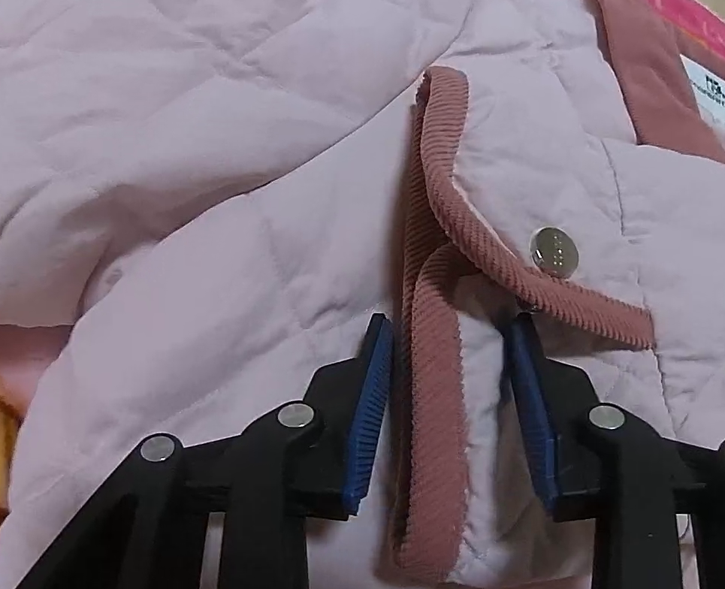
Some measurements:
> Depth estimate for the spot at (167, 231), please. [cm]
The spot at (167, 231) is at a depth of 11.8 centimetres.
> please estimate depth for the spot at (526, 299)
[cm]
The distance between the lens and the spot at (526, 299) is 10.7 centimetres.
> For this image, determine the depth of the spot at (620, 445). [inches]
From the viewpoint of this photo, the spot at (620, 445) is 2.6 inches away.
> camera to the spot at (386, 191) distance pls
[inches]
The depth of the spot at (386, 191) is 5.4 inches.
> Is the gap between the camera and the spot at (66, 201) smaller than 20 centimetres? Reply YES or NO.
YES
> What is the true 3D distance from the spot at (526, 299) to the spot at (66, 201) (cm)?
The straight-line distance between the spot at (526, 299) and the spot at (66, 201) is 11.8 centimetres.
